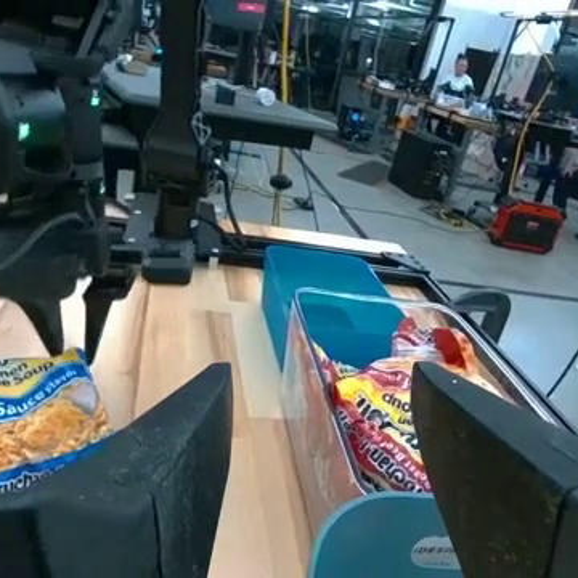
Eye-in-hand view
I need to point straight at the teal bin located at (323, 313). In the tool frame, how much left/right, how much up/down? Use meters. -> Shift 0.029 metres to the right and 0.127 metres down.
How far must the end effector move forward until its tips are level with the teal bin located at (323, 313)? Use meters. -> 0.335 metres or so.
